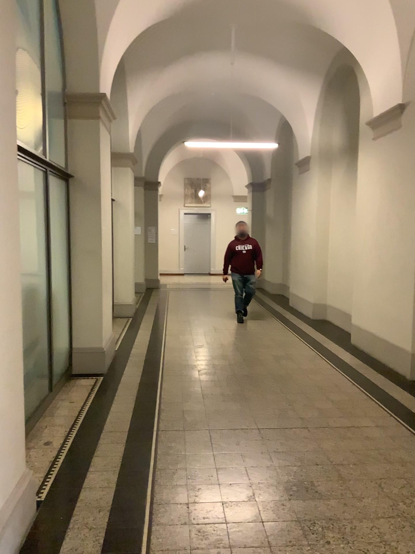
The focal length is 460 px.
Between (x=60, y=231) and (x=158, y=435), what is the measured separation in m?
2.09

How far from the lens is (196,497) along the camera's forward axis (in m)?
2.70

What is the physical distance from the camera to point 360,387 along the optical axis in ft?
15.1

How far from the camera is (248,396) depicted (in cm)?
438

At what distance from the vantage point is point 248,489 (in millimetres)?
2805

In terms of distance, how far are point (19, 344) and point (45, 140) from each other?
2547mm

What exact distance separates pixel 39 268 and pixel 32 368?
88cm

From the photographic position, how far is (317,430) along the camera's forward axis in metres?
3.63

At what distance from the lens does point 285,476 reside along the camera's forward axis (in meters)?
2.96

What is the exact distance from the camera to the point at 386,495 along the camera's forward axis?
2.77m

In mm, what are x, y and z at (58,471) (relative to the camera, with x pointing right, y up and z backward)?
(-958, -1297, -2971)

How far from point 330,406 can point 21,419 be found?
9.08 ft

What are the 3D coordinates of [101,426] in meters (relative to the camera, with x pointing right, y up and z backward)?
(-0.84, -1.24, -3.68)

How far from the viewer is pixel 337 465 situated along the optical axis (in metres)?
3.10

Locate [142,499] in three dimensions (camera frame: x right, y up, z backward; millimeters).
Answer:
(-373, -1334, -2680)

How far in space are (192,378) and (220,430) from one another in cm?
128

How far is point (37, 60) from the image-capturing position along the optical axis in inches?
152
